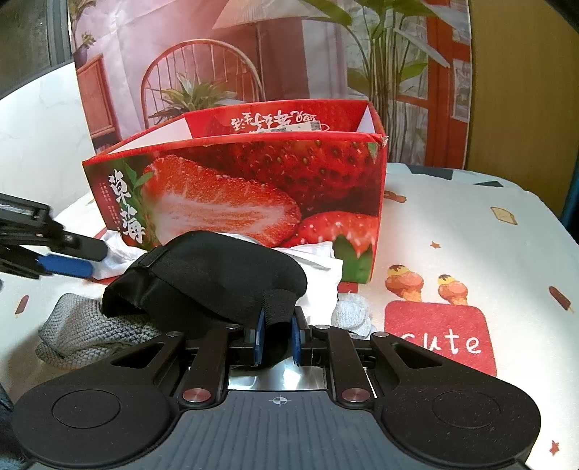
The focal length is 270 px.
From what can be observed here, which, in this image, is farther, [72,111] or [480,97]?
[72,111]

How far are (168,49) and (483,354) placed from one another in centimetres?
87.9

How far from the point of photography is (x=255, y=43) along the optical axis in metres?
0.501

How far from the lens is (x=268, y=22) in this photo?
1.503 feet

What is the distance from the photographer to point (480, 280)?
210mm

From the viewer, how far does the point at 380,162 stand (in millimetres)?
162

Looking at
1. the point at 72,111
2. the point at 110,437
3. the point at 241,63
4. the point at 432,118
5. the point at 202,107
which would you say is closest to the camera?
the point at 110,437

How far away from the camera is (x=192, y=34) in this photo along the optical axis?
508mm

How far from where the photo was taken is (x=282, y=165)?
0.595 ft

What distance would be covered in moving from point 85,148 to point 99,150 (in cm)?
20.7

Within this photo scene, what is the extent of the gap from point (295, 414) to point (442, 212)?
348 millimetres

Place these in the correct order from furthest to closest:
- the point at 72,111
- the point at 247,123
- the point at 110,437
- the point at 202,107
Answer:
1. the point at 72,111
2. the point at 202,107
3. the point at 247,123
4. the point at 110,437

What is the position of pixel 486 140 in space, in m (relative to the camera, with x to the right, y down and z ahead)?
(0.481, -0.262, 0.451)

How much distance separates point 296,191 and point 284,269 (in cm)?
6.3

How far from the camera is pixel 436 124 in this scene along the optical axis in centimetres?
49.5

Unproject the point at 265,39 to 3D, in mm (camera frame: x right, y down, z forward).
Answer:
(-30, -499, 489)

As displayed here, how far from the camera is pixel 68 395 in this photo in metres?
0.044

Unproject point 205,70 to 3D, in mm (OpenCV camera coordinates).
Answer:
(-190, -476, 570)

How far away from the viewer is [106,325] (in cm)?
14.7

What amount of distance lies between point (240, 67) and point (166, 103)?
0.257 meters

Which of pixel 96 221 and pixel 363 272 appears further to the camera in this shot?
pixel 96 221

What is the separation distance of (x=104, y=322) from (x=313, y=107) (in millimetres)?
359

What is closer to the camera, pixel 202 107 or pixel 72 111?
pixel 202 107
